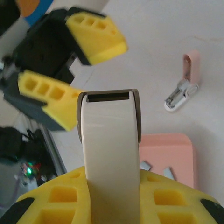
estimated depth of pixel column 125, row 47: 17.1 cm
pixel column 178, row 96 depth (from camera): 31.6 cm
distance camera to the stapler at column 107, row 140: 7.1 cm
farther target (pixel column 200, row 85, pixel column 17, row 26): Pixel column 200, row 85
real distance pixel column 18, row 173 to the stapler at column 107, row 140: 62.2 cm
pixel column 153, row 120 observed depth: 34.8 cm
